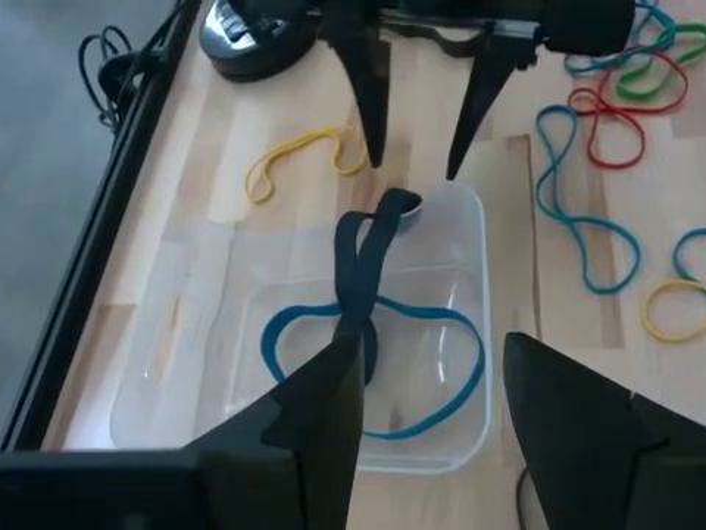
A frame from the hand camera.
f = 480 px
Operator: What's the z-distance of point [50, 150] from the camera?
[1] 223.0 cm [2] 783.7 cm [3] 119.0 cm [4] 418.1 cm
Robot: 1
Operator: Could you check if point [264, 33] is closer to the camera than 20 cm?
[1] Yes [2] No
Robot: 2
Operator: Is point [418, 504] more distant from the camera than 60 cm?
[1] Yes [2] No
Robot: 2
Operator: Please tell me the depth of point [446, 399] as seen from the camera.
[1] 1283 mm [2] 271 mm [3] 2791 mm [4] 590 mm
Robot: 2
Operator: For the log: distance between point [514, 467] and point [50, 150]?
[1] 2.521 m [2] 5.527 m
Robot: 1
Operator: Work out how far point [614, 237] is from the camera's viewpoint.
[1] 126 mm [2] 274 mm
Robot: 2
